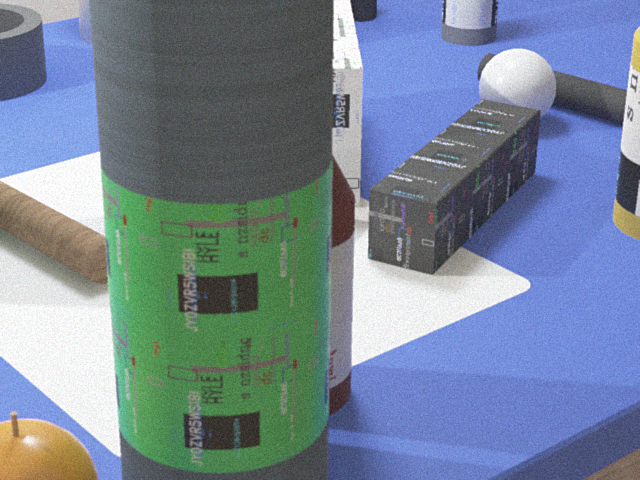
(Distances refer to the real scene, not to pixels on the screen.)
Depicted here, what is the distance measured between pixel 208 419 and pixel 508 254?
1.042 feet

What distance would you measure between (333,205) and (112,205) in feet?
0.405

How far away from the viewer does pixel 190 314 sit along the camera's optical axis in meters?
0.488

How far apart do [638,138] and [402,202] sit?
148mm

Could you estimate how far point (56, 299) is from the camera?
725mm

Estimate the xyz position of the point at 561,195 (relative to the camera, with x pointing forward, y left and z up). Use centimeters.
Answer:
(85.5, -15.5, 2.9)

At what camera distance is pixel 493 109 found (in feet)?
2.839

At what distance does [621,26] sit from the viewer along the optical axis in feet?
3.888

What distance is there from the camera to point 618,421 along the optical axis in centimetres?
63.1

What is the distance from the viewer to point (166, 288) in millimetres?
486

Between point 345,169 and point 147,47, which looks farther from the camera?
point 345,169

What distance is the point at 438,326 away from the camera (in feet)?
2.304

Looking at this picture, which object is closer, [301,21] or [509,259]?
[301,21]

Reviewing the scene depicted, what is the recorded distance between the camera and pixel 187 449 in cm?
51.5

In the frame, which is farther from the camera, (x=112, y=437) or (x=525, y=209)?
(x=525, y=209)

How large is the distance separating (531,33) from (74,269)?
0.564 metres

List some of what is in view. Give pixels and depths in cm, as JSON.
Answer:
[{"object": "box", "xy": [452, 186], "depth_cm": 75.4}]

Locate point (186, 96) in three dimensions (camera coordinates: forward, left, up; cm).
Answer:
(45.0, 4.5, 4.9)
